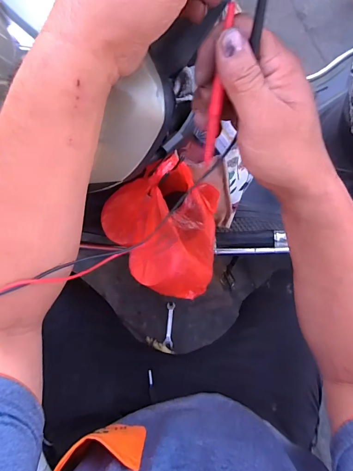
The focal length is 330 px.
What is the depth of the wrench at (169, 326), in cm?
101.3
